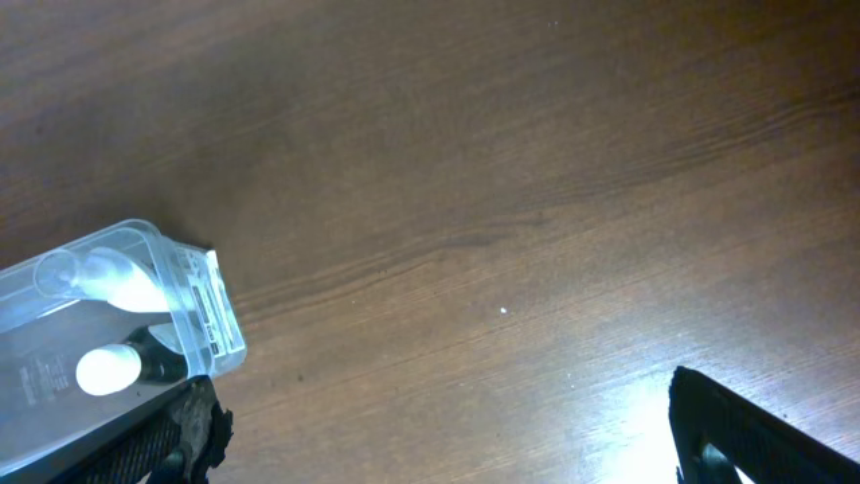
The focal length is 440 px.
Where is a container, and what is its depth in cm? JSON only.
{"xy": [126, 281], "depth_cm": 31.1}
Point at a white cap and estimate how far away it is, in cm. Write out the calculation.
Pixel: (109, 365)
Edges: (101, 347), (116, 391)
Span in pixels = √((116 − 101)² + (391 − 347)²) = 46 px
Real span ≈ 3.1 cm
Distance from the camera = focal length × real span ÷ span in pixels = 440 × 3.1 ÷ 46 = 29.7 cm
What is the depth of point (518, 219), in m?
0.393
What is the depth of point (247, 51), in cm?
42.4
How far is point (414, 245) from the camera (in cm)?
39.5
